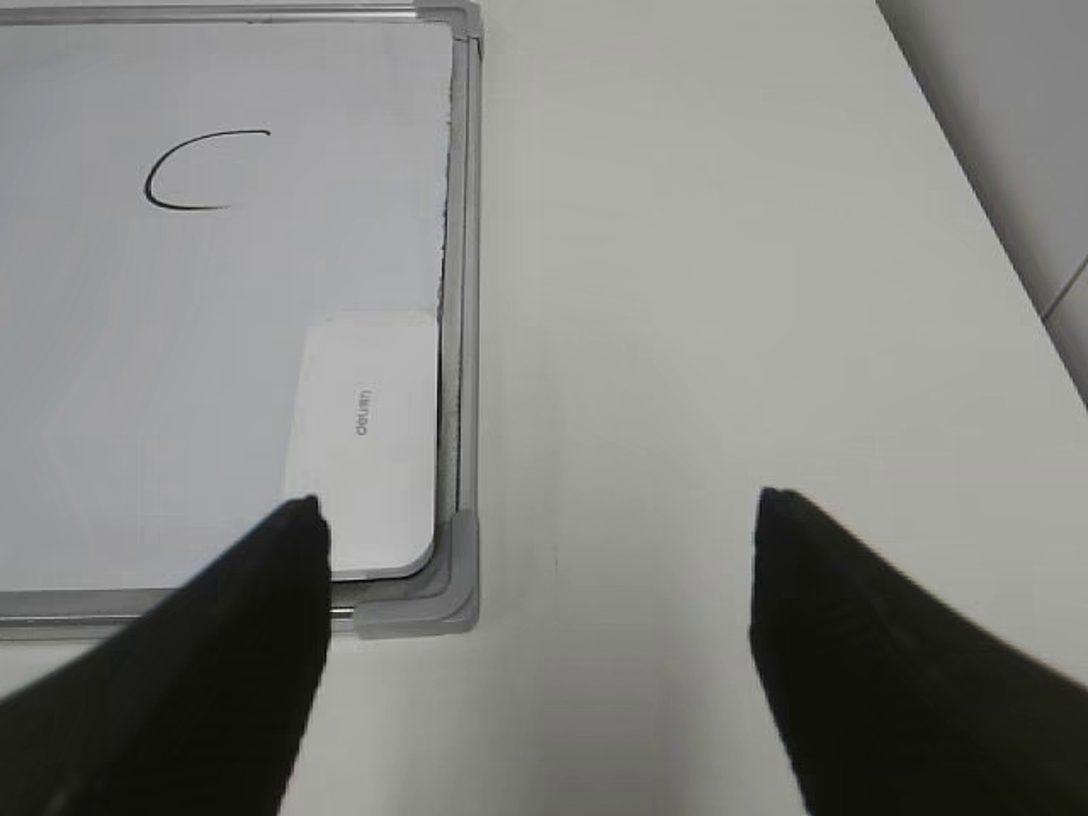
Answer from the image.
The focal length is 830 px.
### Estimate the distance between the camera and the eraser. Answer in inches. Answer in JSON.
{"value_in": 14.1}

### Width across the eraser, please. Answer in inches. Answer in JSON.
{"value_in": 2.6}

